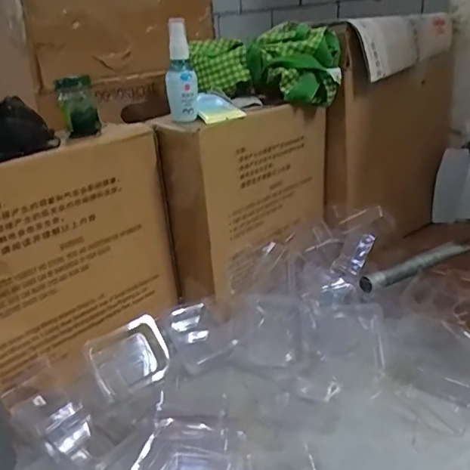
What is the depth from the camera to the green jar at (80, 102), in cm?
57.4
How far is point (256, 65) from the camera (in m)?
0.683
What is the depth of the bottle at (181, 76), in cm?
62.0
